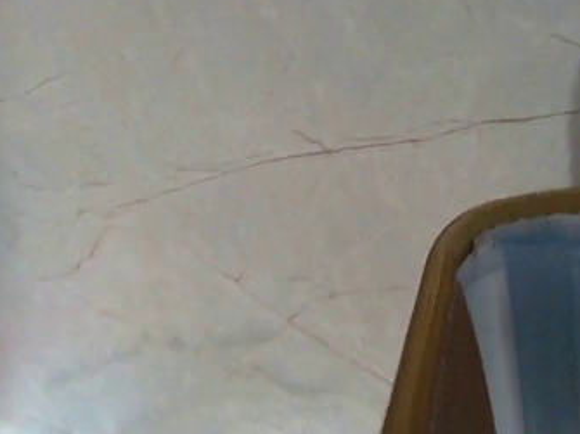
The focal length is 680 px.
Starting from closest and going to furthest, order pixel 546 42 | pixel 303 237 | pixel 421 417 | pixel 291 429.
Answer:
pixel 421 417, pixel 546 42, pixel 303 237, pixel 291 429

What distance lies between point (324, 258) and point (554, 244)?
47 mm

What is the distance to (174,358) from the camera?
0.561 ft

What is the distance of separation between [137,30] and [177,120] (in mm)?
19

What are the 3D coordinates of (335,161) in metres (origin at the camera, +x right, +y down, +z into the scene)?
(0.008, -0.010, 0.124)

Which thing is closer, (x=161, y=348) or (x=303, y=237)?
(x=303, y=237)

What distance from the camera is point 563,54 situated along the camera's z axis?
0.097 metres

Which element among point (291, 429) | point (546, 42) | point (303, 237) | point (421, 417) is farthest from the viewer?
point (291, 429)

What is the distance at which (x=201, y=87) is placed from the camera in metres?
0.136

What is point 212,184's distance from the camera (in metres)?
0.143

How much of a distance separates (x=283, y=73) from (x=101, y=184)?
62 mm

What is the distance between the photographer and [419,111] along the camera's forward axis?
11.2 centimetres

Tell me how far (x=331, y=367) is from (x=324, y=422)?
0.016 m

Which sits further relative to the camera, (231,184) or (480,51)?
(231,184)

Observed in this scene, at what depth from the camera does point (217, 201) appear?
14.4cm

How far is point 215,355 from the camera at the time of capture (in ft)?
0.529

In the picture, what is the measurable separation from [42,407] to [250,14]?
6.23 inches

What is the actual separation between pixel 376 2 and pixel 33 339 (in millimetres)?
153

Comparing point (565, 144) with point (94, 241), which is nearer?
point (565, 144)

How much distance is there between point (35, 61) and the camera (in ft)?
0.529

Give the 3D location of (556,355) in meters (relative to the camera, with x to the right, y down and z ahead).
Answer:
(0.040, 0.021, 0.102)

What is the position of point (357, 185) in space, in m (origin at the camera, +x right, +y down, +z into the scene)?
(0.012, -0.005, 0.123)

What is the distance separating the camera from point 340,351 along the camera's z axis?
139 mm
